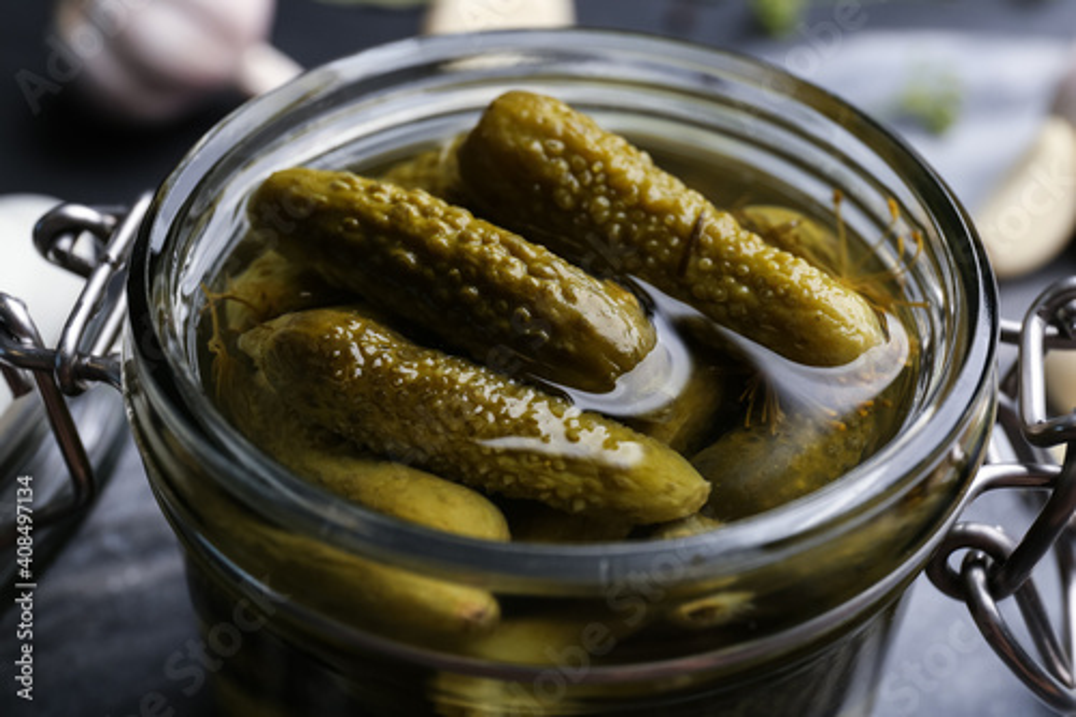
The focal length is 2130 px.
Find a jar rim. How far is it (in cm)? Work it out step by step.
Pixel: (556, 558)
Edges: (130, 319), (988, 364)
Size in the image = sqrt((988 - 130)**2 + (364 - 319)**2) = 859 px
Actual size ~ 9.6 cm
Distance = focal length * actual size / size in the image = 2130 * 9.6 / 859 = 23.8 cm
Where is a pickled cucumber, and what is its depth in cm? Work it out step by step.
Pixel: (468, 420)
Edges: (244, 339), (700, 502)
Size in the image = sqrt((700 - 244)**2 + (502 - 339)**2) = 484 px
Actual size ~ 5.6 cm
Distance = focal length * actual size / size in the image = 2130 * 5.6 / 484 = 24.6 cm
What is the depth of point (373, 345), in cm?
25.1
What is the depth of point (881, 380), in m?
0.266
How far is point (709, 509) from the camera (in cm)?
24.8
